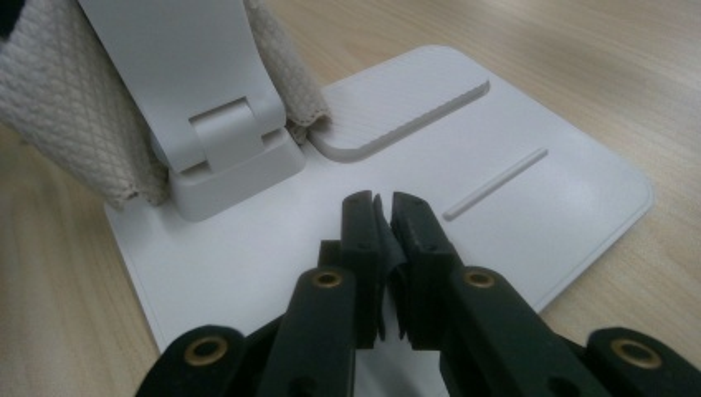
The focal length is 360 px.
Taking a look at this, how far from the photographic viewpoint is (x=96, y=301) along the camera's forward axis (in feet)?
0.387

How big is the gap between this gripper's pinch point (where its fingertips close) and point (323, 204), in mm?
21

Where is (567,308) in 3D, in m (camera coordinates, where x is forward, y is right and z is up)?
(0.116, 0.071, -0.036)

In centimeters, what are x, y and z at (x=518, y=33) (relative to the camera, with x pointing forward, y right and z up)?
(23.0, 10.8, 10.6)

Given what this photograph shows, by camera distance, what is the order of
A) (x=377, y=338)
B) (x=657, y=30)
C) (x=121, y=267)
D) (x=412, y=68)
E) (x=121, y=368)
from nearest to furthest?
(x=377, y=338), (x=121, y=368), (x=121, y=267), (x=412, y=68), (x=657, y=30)

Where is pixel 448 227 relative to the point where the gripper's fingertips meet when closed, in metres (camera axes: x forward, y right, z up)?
(0.005, 0.023, -0.003)

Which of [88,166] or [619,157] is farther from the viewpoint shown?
[619,157]

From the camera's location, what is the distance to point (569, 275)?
0.109 meters

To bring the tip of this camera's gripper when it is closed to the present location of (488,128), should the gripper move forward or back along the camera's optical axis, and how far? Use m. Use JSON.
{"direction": "forward", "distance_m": 0.033}

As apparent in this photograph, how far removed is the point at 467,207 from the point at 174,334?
0.318ft

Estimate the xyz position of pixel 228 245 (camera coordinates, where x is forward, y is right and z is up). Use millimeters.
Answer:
(112, -38, -15)

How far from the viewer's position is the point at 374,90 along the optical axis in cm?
15.4

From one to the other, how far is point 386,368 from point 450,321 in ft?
0.109

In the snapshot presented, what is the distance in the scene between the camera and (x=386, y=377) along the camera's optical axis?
9.1cm

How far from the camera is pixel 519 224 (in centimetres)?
11.9

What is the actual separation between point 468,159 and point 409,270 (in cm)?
7.5

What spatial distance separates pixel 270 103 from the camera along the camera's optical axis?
0.358 feet

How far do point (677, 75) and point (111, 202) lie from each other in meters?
0.280

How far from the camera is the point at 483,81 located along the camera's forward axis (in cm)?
15.7

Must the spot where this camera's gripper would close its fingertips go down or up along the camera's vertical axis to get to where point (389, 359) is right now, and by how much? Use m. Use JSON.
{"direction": "down", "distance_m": 0.034}

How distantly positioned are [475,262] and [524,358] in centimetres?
6.3

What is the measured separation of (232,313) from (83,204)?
0.091 meters

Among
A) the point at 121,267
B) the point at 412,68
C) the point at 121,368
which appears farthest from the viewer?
the point at 412,68

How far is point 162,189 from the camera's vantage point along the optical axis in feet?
0.388

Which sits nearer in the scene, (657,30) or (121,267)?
(121,267)

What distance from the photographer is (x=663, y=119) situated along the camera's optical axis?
0.578 feet

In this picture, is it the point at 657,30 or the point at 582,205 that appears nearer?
the point at 582,205
